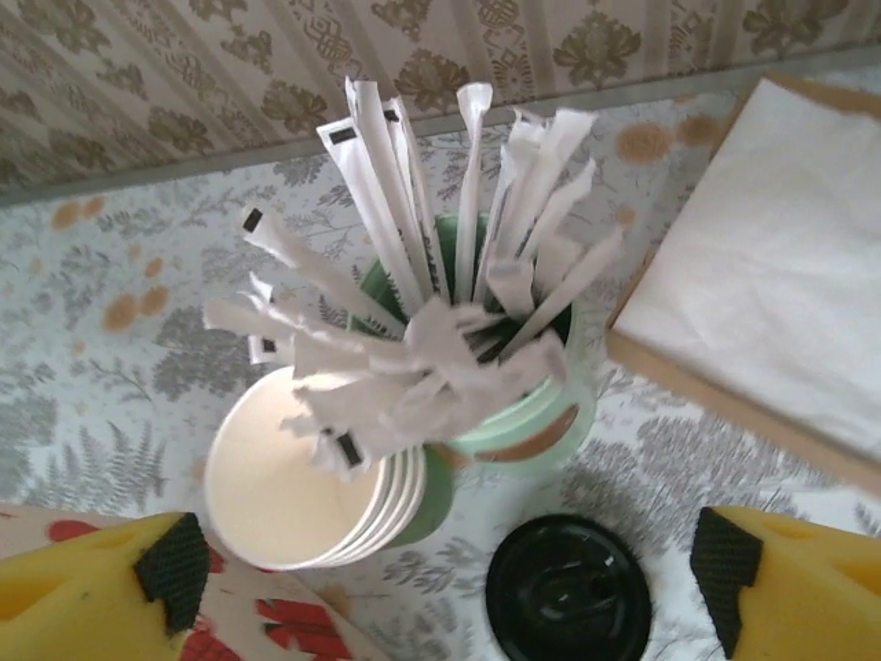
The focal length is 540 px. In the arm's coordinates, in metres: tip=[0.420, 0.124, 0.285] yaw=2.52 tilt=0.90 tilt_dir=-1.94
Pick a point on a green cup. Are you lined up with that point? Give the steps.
Green cup: pixel (551, 413)
Where the gripper would land, going straight down: (579, 559)
Error right in the image ≈ 0.003 m
Error up in the image ≈ 0.060 m
Image right, in the arm's axes = (cos(yaw), sin(yaw)) = (cos(2.52), sin(2.52)) = (-0.813, 0.582)
Image up, in the arm's axes = (-sin(yaw), cos(yaw)) = (-0.582, -0.813)
Move = error right × image right + error up × image up = 0.003 × (-0.813, 0.582) + 0.060 × (-0.582, -0.813) = (-0.037, -0.047) m
Target = tip + move = (0.420, 0.124) + (-0.037, -0.047) = (0.383, 0.077) m
Distance to move = √((-0.037)² + (-0.047)²) = 0.060 m
Lined up (within 0.02 m)? 0.060 ≥ 0.02, so no
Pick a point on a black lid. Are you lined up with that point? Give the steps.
Black lid: pixel (567, 590)
Where the gripper would land, going straight down: (579, 559)
Error right in the image ≈ -0.008 m
Error up in the image ≈ -0.016 m
Image right, in the arm's axes = (cos(yaw), sin(yaw)) = (cos(2.52), sin(2.52)) = (-0.813, 0.582)
Image up, in the arm's axes = (-sin(yaw), cos(yaw)) = (-0.582, -0.813)
Move = error right × image right + error up × image up = -0.008 × (-0.813, 0.582) + (-0.016) × (-0.582, -0.813) = (0.016, 0.008) m
Target = tip + move = (0.420, 0.124) + (0.016, 0.008) = (0.436, 0.132) m
Distance to move = √(0.016² + 0.008²) = 0.018 m
Lined up (within 0.02 m)? 0.018 < 0.02, so yes
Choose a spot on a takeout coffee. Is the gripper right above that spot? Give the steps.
Takeout coffee: pixel (296, 482)
Where the gripper would land, going straight down: (579, 559)
Error right in the image ≈ -0.111 m
Error up in the image ≈ 0.033 m
Image right, in the arm's axes = (cos(yaw), sin(yaw)) = (cos(2.52), sin(2.52)) = (-0.813, 0.582)
Image up, in the arm's axes = (-sin(yaw), cos(yaw)) = (-0.582, -0.813)
Move = error right × image right + error up × image up = -0.111 × (-0.813, 0.582) + 0.033 × (-0.582, -0.813) = (0.071, -0.091) m
Target = tip + move = (0.420, 0.124) + (0.071, -0.091) = (0.491, 0.033) m
Distance to move = √(0.071² + (-0.091)²) = 0.115 m
Lined up (within 0.02 m)? 0.115 ≥ 0.02, so no
